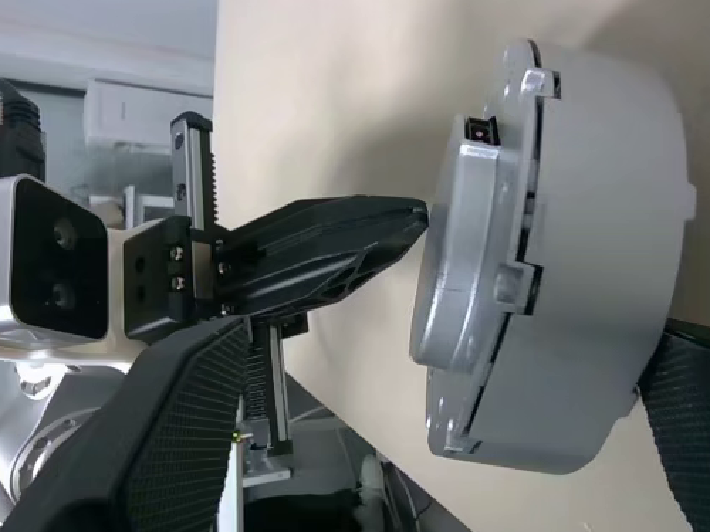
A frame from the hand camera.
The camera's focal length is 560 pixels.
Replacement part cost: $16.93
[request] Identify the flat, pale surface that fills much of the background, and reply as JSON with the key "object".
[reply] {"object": "tabletop"}
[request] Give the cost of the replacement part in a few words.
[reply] $16.93
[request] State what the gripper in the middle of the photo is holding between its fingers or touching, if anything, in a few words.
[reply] nothing clearly held; its tip is near or touching a grey rounded object
[request] Nearer to camera: pixel x=41, y=155, or the spot @ x=607, y=244? Tell me briefly.
[reply] the spot @ x=607, y=244
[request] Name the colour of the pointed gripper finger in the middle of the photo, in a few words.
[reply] black
